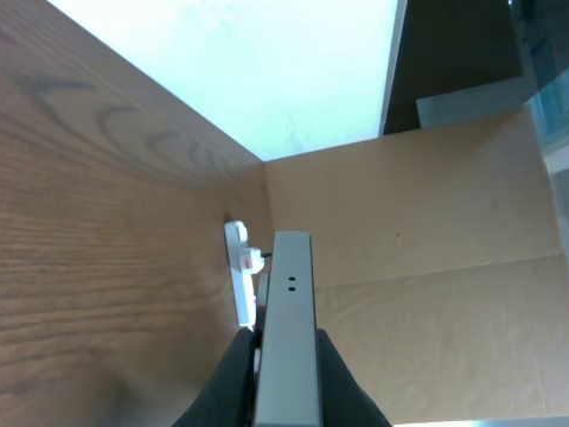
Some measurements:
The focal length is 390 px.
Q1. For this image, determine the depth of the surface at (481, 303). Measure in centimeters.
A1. 103.5 cm

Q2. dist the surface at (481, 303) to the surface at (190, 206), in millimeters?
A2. 838 mm

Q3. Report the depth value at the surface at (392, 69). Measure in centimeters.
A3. 67.0 cm

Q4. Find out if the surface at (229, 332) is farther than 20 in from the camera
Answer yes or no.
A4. Yes

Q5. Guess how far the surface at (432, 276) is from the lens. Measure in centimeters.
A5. 107.0 cm

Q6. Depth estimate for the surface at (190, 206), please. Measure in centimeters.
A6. 62.7 cm

